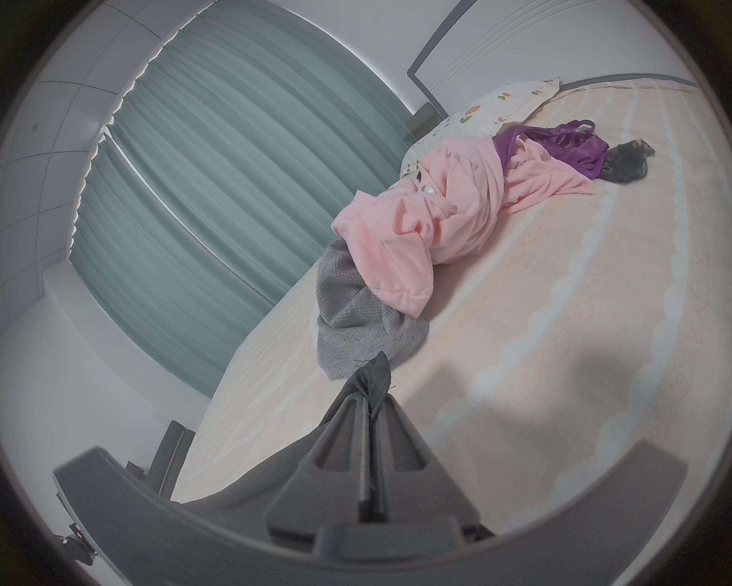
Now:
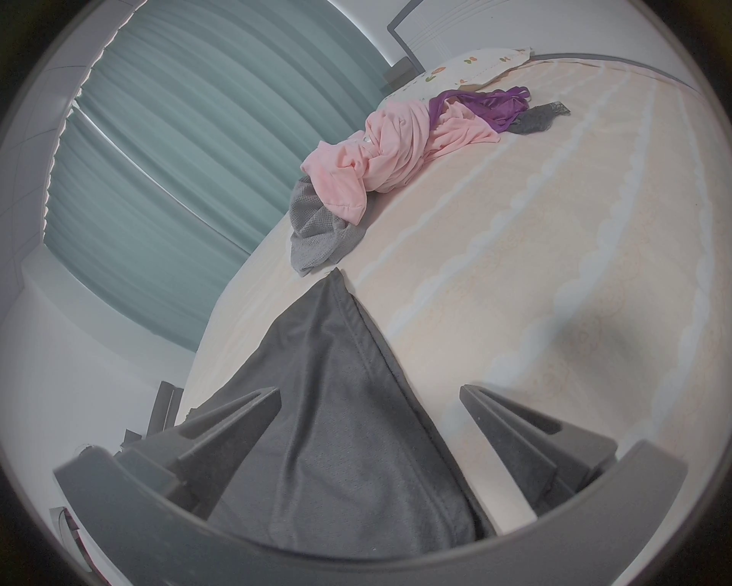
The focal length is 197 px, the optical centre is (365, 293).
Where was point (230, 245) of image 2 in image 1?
[253, 295]
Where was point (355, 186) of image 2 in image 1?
[421, 262]
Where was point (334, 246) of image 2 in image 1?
[387, 355]
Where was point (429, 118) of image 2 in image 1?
[500, 160]
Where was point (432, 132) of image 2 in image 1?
[506, 179]
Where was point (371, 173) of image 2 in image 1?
[443, 241]
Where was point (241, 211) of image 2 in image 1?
[266, 262]
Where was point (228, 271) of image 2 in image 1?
[250, 320]
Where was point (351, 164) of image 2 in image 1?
[416, 228]
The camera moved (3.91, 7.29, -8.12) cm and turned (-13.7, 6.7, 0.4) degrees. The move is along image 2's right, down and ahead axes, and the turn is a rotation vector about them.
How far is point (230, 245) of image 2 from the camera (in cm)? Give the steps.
Same point in image 1: (253, 295)
Lens distortion: too large to triangulate
Depth: about 133.8 cm
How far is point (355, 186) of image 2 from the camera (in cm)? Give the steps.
Same point in image 1: (421, 262)
Lens distortion: too large to triangulate
Depth: about 22.8 cm
